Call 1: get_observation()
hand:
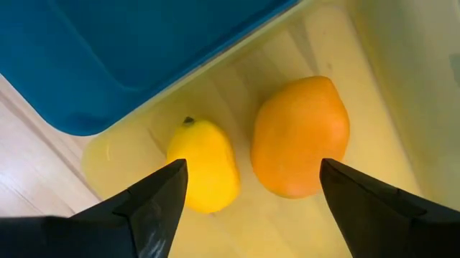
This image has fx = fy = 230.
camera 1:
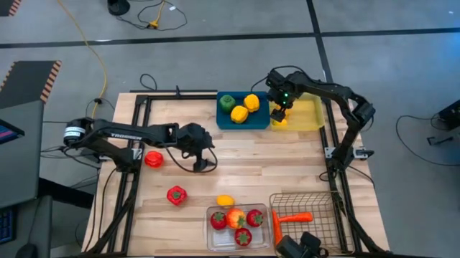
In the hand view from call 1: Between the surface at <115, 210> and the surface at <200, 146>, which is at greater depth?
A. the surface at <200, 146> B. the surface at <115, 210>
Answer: A.
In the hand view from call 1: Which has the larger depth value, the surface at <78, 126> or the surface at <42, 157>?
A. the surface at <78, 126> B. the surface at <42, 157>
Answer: B.
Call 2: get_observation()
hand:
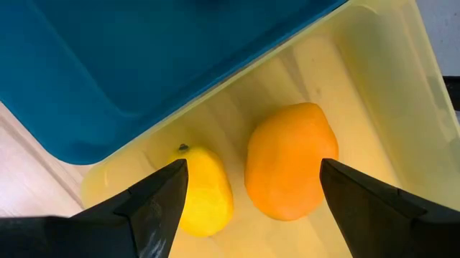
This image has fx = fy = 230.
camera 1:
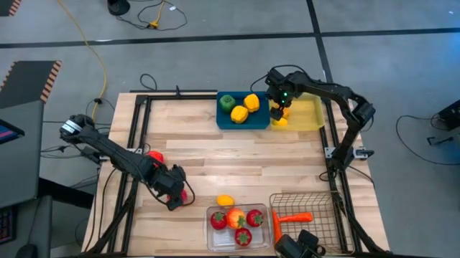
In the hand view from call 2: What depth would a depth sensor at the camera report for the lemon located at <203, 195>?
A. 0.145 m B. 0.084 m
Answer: A.
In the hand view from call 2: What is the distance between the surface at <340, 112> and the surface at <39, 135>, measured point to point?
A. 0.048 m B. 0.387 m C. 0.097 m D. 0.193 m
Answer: D.
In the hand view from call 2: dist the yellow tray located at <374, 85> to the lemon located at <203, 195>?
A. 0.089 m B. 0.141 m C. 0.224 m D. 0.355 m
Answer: B.
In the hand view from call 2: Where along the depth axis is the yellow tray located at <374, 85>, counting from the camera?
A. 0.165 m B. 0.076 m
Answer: A.
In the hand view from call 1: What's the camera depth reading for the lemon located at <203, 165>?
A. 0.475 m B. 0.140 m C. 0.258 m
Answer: B.
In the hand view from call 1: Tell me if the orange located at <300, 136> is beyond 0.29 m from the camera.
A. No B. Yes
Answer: A.
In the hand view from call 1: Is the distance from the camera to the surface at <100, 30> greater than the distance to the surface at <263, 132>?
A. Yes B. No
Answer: A.
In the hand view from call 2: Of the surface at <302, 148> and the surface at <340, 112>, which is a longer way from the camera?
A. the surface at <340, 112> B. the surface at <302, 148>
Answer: A.
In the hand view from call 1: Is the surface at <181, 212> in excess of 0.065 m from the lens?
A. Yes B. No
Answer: A.
